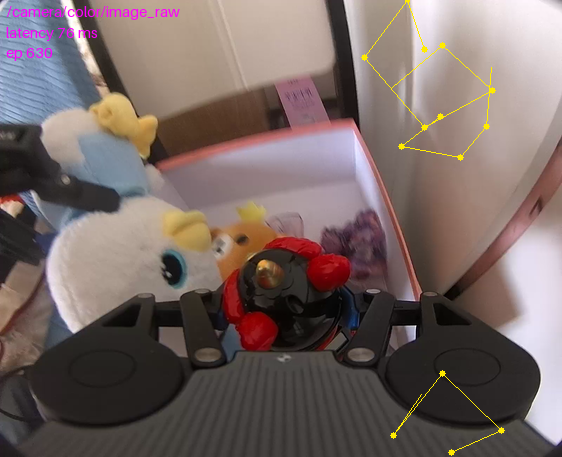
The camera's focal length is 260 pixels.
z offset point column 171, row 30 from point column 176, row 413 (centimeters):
20
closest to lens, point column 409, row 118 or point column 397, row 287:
point column 397, row 287
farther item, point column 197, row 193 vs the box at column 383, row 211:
point column 197, row 193
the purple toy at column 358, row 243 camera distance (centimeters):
28
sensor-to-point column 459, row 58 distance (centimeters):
19
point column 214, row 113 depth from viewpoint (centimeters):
71
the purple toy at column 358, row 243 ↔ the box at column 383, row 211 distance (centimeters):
5
